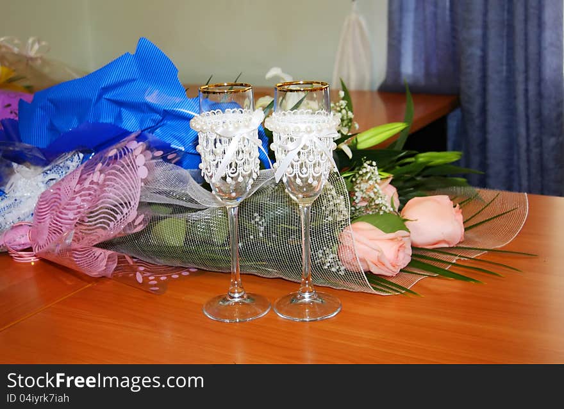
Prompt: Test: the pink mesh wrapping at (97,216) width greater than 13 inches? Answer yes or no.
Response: no

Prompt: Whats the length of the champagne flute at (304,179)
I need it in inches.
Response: 9.4 inches

